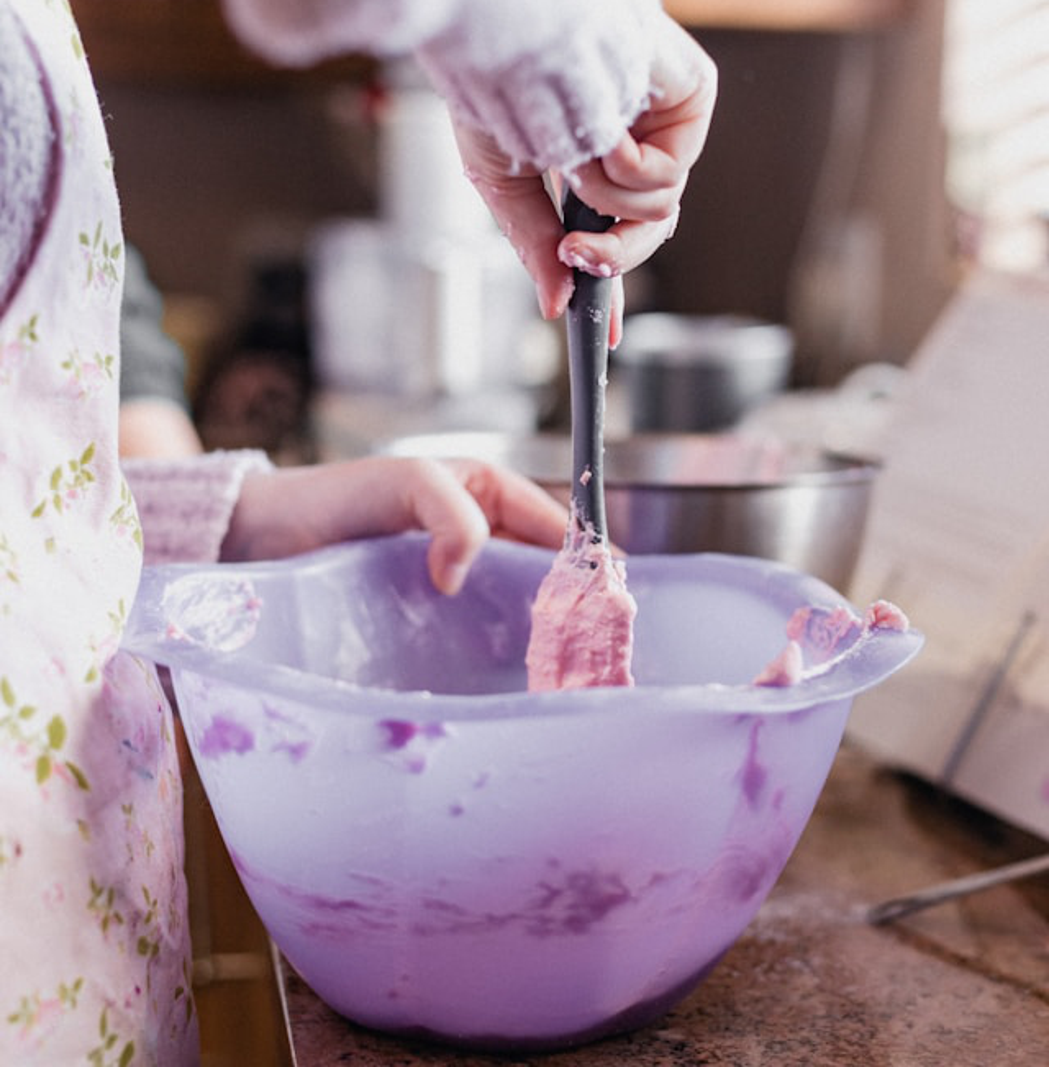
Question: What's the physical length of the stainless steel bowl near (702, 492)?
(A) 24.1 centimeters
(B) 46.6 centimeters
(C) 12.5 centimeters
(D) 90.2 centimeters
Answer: A

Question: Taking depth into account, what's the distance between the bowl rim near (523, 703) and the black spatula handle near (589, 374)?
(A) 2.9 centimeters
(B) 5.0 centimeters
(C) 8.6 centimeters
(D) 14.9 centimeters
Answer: D

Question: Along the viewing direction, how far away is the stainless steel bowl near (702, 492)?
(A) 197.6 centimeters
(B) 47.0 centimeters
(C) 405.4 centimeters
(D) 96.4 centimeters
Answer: D

